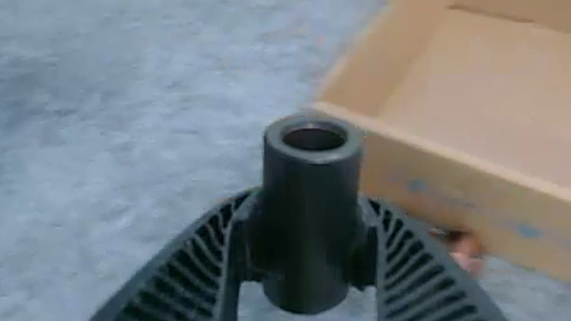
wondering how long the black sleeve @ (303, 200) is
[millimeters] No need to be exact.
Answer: 40 millimetres
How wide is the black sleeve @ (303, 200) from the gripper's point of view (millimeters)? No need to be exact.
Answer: 21 millimetres
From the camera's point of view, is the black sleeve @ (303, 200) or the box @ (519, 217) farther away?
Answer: the box
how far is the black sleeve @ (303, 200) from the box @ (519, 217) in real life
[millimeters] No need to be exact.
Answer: 127 millimetres
